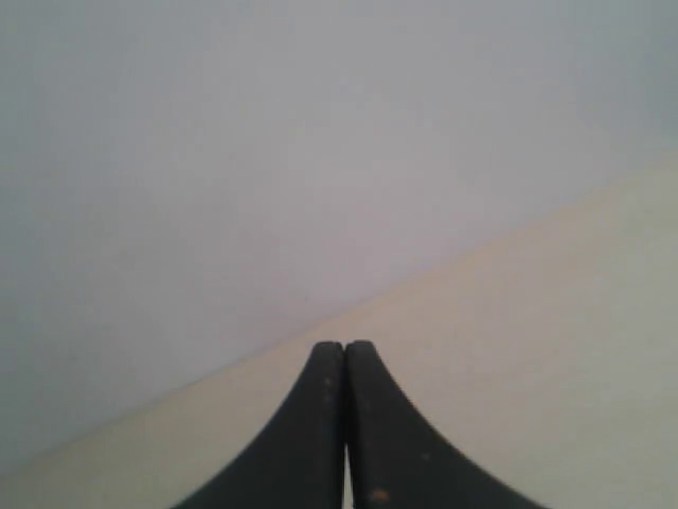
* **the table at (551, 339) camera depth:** 46.9 centimetres
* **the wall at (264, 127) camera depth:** 57.3 centimetres
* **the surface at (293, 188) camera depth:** 61.1 centimetres
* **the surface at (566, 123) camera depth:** 61.3 centimetres
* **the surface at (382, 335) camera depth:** 58.5 centimetres
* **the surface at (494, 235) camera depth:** 65.5 centimetres
